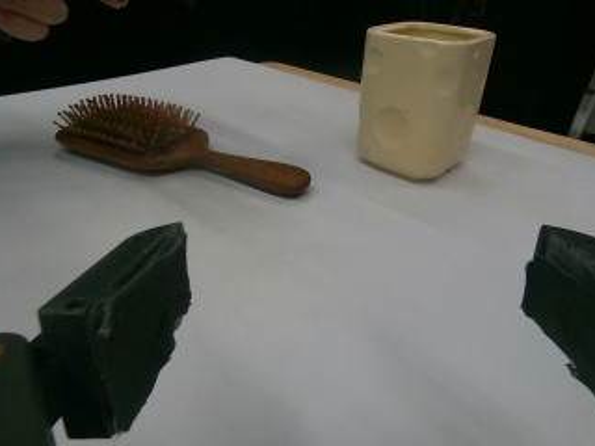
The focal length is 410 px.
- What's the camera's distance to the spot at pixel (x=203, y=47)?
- roughly 1404 millimetres
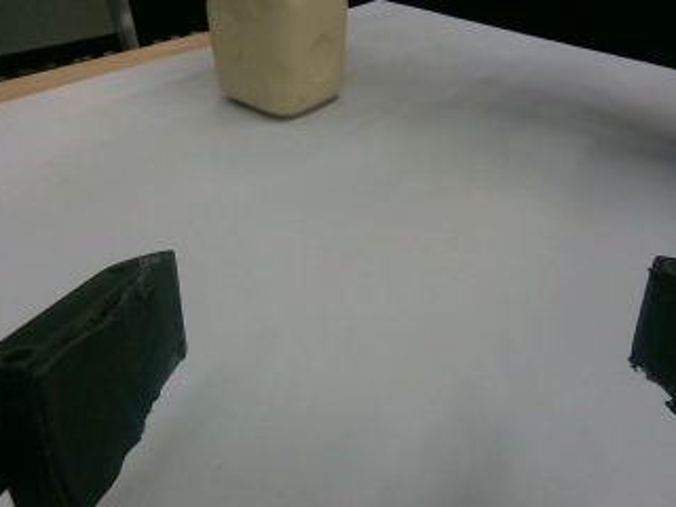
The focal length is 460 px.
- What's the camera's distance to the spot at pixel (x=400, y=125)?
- roughly 355 millimetres
